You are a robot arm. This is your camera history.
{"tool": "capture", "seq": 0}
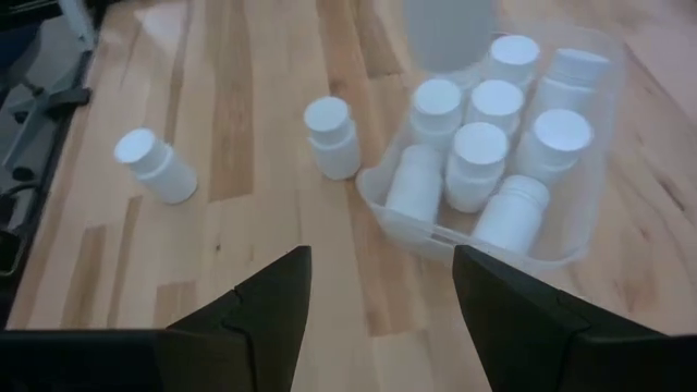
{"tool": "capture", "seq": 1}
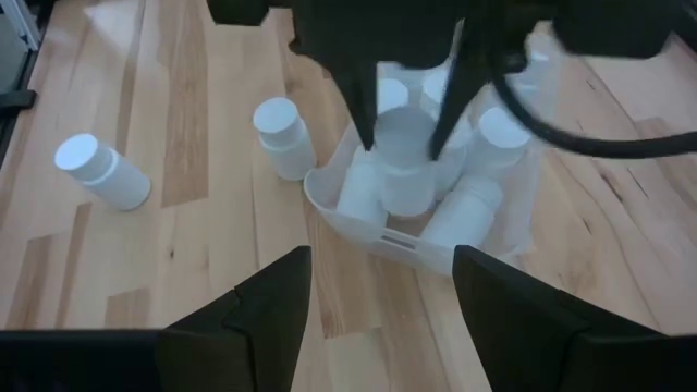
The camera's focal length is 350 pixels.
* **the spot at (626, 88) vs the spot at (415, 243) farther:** The spot at (626, 88)
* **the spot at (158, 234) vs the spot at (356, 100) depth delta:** 131 mm
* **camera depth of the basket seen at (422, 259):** 266 mm
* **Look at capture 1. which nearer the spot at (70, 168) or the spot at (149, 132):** The spot at (70, 168)
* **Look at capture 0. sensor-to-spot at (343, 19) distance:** 444 mm
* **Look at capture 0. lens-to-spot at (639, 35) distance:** 358 mm
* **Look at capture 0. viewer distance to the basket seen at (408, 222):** 245 mm
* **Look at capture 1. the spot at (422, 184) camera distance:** 226 mm
